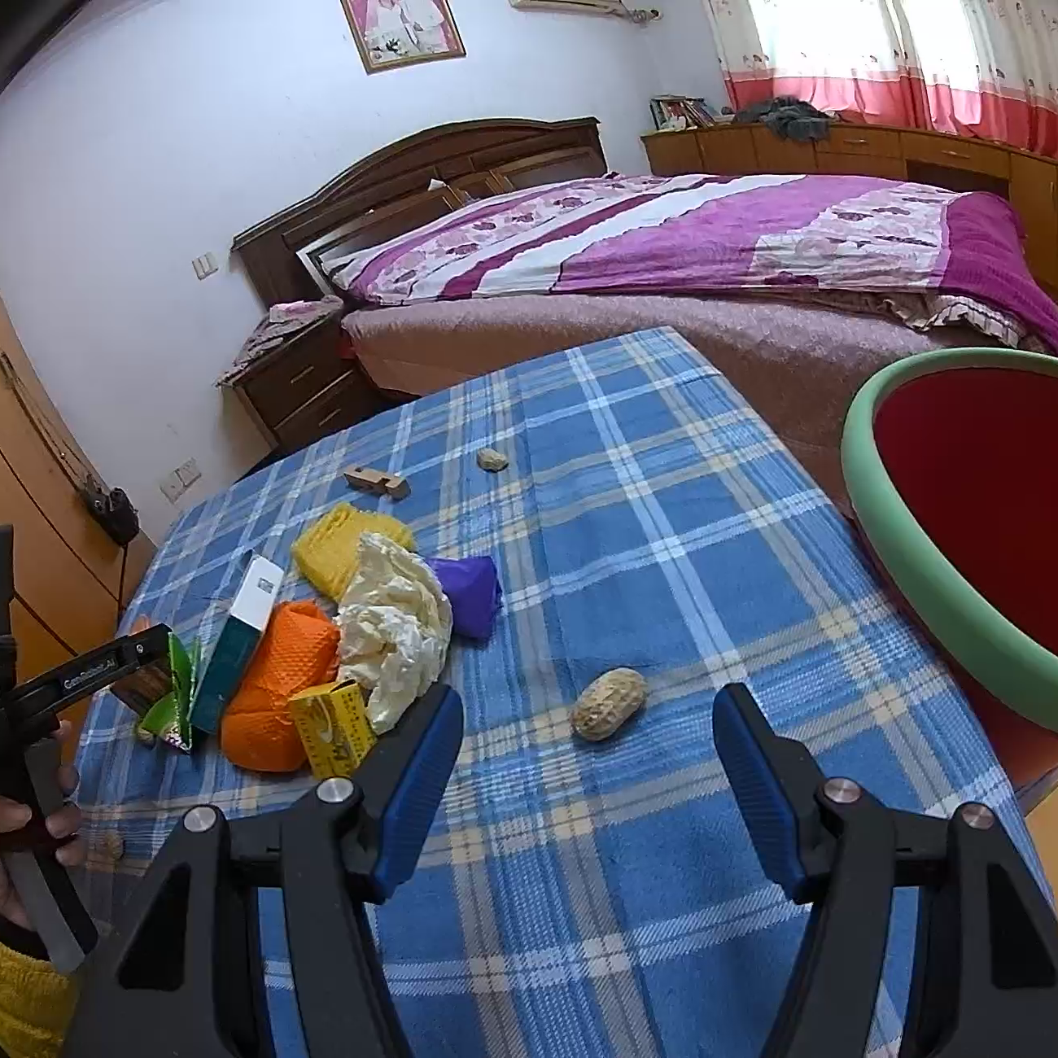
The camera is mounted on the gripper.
- For someone standing behind the camera and facing the same way, is the peanut to their right or left of the wooden clip?
= right
- If this photo were flipped left-to-right, would the wooden clip appear to the right or left of the peanut?
= right
- If a portrait-mode effect kept the foreground crisp and blurred the background, which of the purple wad or the nut located at (492, 460) would end up sharper?
= the purple wad
- To crop the peanut out of the photo while keeping the nut located at (492, 460), which edge should you trim from: bottom or top?
= bottom
- If x were measured rightward from the left edge, which of the teal-white box located at (242, 644) and the image centre would have the higher x, the object or the centre?
= the centre
